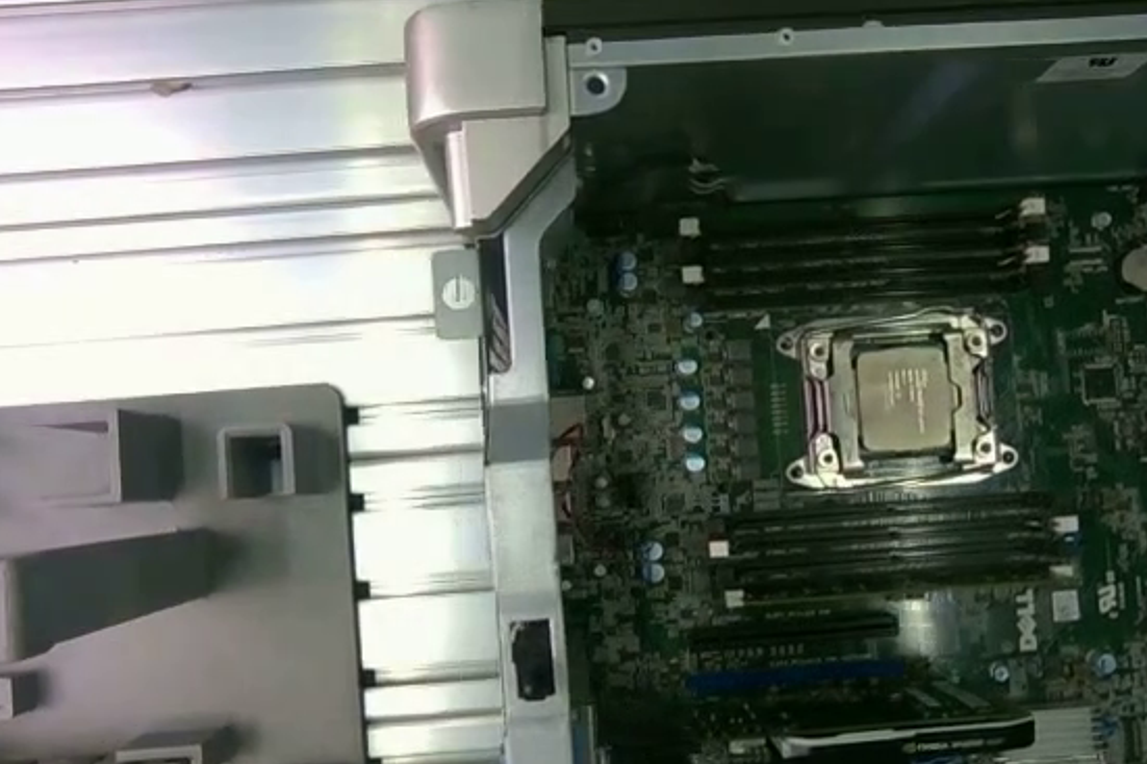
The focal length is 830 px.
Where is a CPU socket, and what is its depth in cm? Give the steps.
Position in the image: (898, 386)
Edge pixels: (807, 407), (992, 393)
Apparent span = √((992 − 807)² + (407 − 393)²) = 186 px
Physical span ≈ 8.1 cm
Distance from the camera = focal length × physical span ÷ apparent span = 830 × 8.1 ÷ 186 = 36.1 cm
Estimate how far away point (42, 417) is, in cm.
36.3
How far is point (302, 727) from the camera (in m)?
0.362
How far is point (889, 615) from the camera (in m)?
0.357
